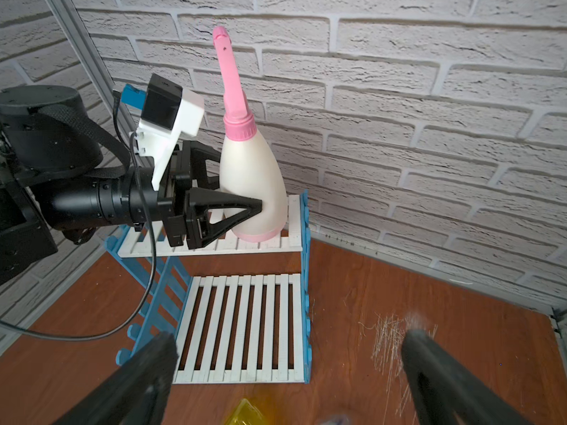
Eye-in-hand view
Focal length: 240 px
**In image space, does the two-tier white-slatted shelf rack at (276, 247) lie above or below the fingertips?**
Above.

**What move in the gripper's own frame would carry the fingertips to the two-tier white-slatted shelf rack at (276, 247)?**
Left by 1.0 in / down by 4.6 in / forward by 9.0 in.

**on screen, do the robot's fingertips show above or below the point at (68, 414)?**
Above.

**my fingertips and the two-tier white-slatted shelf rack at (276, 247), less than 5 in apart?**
No.

